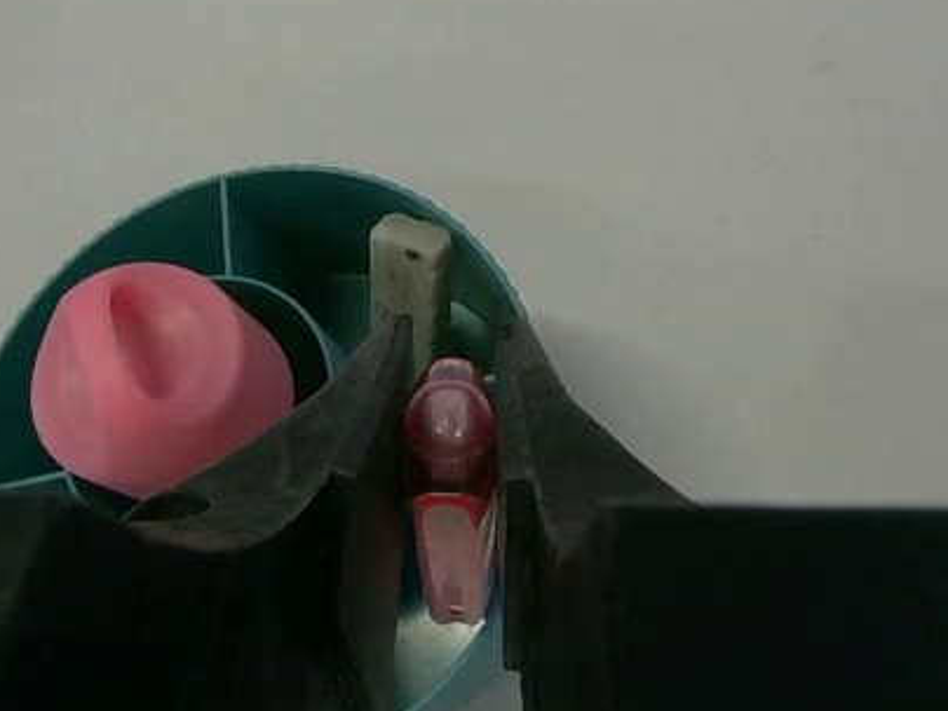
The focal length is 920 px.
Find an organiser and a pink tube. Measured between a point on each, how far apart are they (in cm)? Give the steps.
Organiser: pixel (245, 193), depth ≈ 25.4 cm
Pink tube: pixel (158, 378), depth ≈ 15.8 cm
Difference across the image ≈ 3.6 cm
Depth difference = 25.4 − 15.8 = 9.6 cm
Total distance = √(difference across the image² + depth difference²) = √(3.6² + 9.6²) = 10.3 cm
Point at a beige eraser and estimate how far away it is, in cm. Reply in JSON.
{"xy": [409, 261], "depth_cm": 23.7}
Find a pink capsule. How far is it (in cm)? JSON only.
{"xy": [447, 437], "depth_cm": 12.1}
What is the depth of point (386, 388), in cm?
11.0
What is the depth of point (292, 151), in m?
0.368
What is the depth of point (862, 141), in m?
0.333
